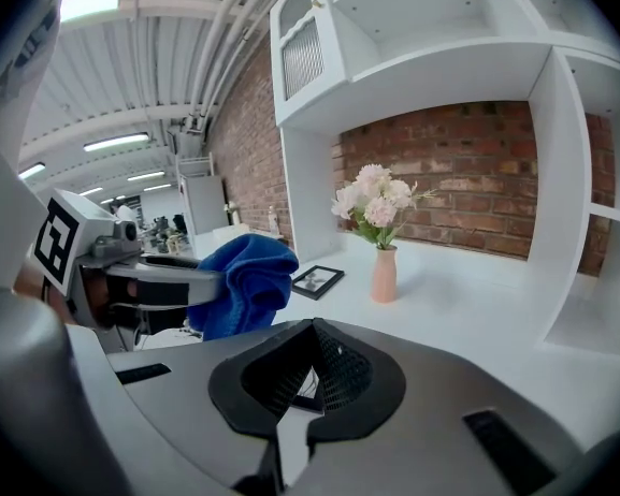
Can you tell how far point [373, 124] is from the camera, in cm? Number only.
50.9
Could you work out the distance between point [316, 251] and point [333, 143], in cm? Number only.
51.4
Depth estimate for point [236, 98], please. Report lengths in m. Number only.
1.283
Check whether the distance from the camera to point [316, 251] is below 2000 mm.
Yes
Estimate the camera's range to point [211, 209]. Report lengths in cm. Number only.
205.3
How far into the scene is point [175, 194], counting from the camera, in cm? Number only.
431.9
